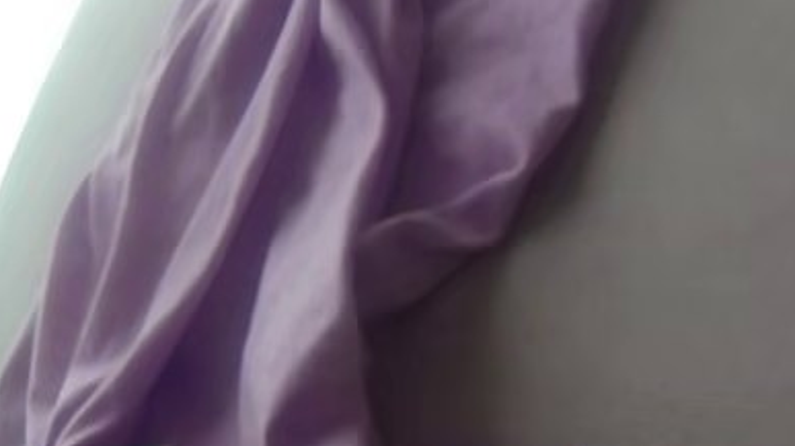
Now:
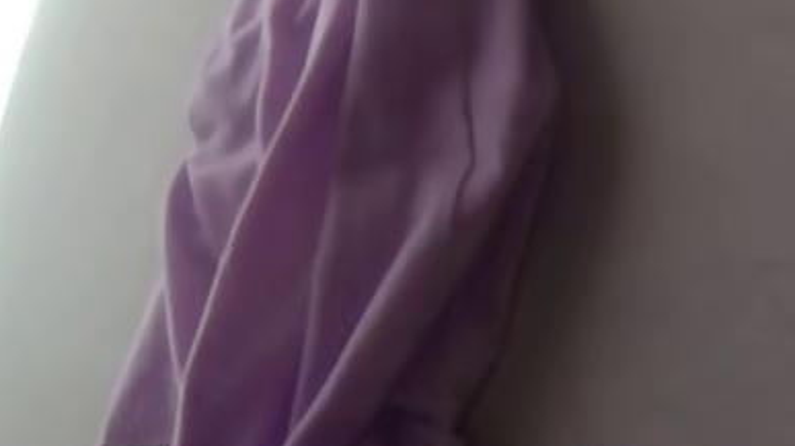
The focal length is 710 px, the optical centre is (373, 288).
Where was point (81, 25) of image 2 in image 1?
[147, 7]
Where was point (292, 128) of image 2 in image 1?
moved
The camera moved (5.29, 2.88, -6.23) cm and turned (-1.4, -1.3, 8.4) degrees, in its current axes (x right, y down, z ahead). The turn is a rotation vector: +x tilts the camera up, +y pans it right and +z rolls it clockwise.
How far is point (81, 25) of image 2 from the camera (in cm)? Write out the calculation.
Same point in image 1: (147, 7)
Lens distortion: too large to triangulate
Depth ≈ 39.8 cm
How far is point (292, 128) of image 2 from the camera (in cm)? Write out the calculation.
Same point in image 1: it moved, so can't triangulate
Depth ≈ 16.3 cm
